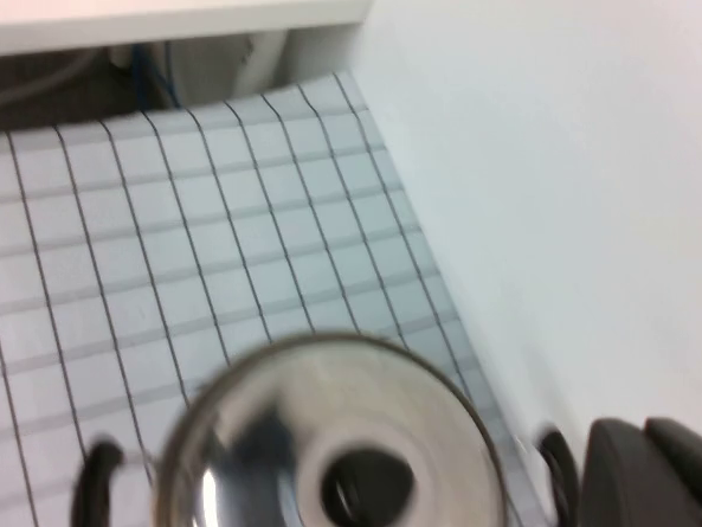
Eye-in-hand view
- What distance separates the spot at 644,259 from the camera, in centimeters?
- About 47.0 cm.
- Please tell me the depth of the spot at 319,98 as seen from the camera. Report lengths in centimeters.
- About 74.7 cm.
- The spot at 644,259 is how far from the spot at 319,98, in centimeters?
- About 39.4 cm.
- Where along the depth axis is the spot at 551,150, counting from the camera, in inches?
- About 20.9 in.
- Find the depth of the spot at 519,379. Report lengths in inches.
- About 24.4 in.
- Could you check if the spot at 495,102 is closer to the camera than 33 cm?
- No.
